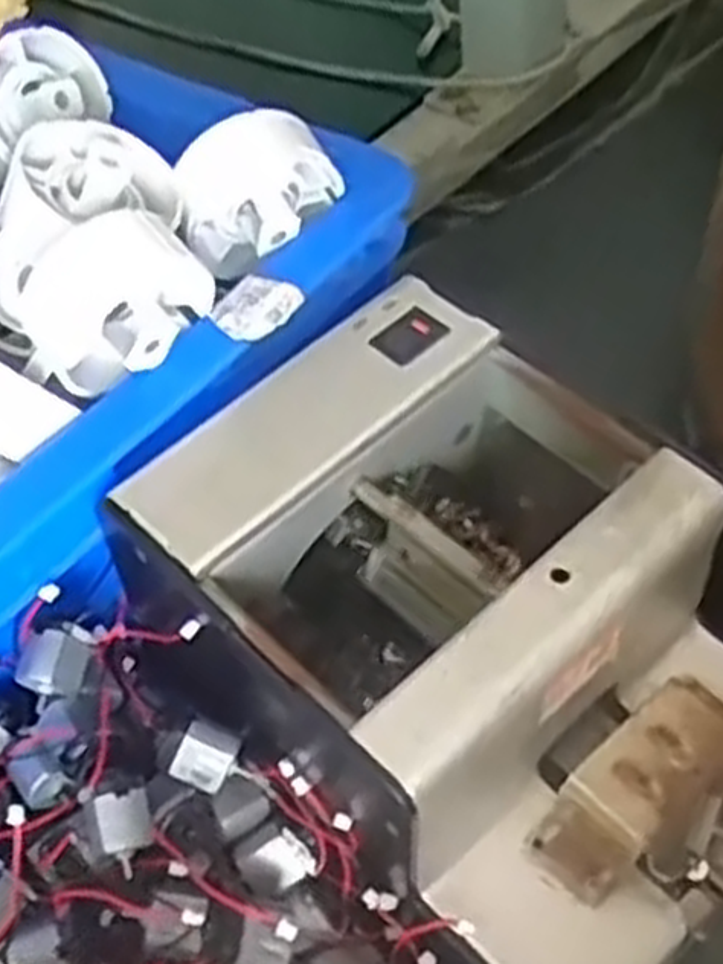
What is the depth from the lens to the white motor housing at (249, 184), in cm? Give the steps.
Edges: (181, 234), (315, 136)
Physical size parallel to the image plane ≈ 5.5 cm
Size in pixels = √((315 − 181)² + (234 − 136)²) = 166 px
Focal length ≈ 1190 px
Depth = focal length × physical size ÷ size in pixels = 1190 × 5.5 ÷ 166 = 39.4 cm
